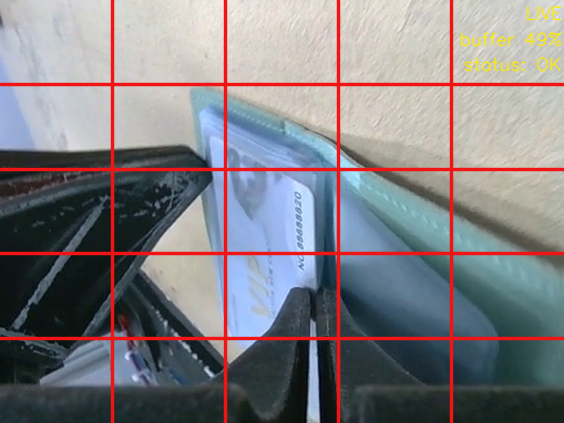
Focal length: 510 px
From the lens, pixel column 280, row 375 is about 8 centimeters away.
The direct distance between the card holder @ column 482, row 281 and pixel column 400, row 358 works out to 4 centimeters.
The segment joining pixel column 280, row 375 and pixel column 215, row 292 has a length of 19 centimeters.
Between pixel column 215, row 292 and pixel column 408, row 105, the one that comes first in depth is pixel column 408, row 105.
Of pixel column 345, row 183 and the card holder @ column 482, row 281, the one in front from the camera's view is the card holder @ column 482, row 281.
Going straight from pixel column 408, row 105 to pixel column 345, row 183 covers 3 centimeters.
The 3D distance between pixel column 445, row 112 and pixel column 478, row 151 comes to 1 centimeter.
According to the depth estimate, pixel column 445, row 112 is 10 centimeters from the camera.
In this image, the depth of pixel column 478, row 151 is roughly 10 centimeters.
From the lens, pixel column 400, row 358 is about 13 centimeters away.
